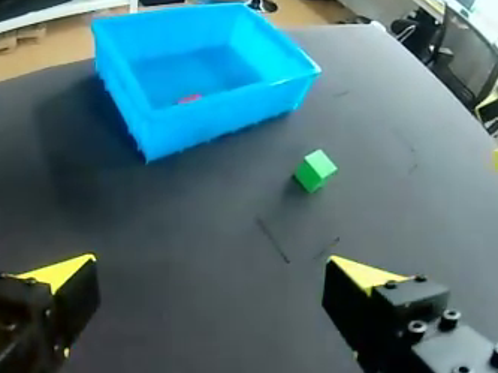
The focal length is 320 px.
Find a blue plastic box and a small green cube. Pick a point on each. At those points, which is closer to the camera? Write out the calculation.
Blue plastic box: pixel (190, 75), depth ≈ 40.0 cm
Small green cube: pixel (317, 168), depth ≈ 31.0 cm
Depths: 31.0 < 40.0
Answer: small green cube
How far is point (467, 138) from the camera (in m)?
0.50
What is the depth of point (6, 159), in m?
0.27
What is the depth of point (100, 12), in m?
1.77
